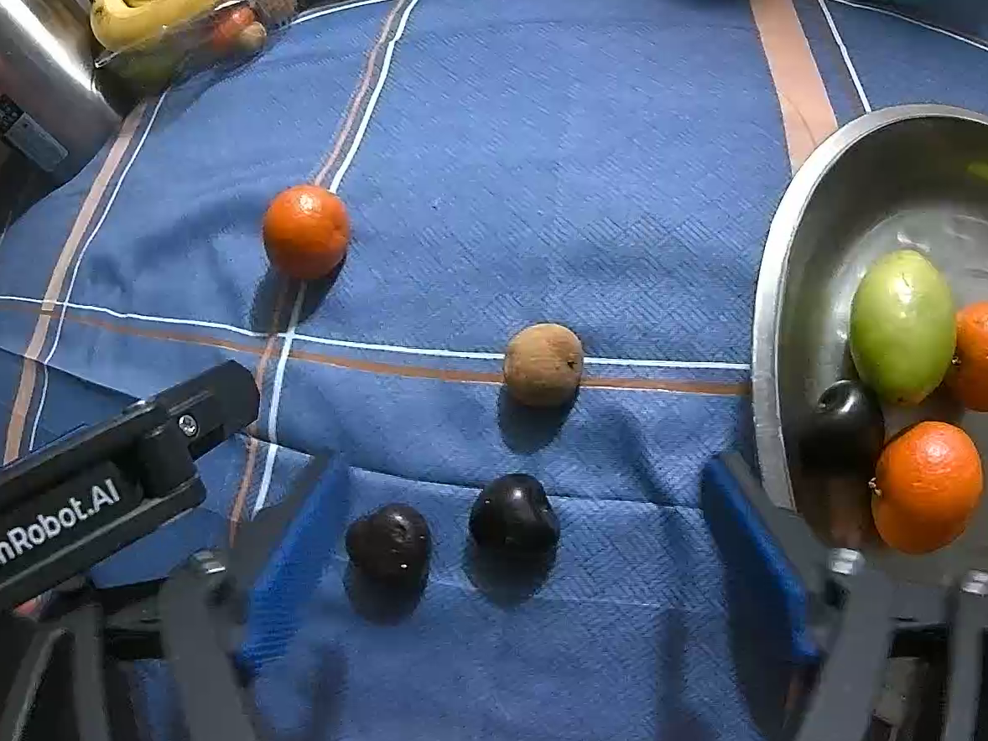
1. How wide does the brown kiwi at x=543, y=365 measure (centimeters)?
2.4
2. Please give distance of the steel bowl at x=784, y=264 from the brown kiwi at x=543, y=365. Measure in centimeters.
7.7
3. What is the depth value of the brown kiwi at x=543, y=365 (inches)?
5.9
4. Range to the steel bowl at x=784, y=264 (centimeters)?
13.4
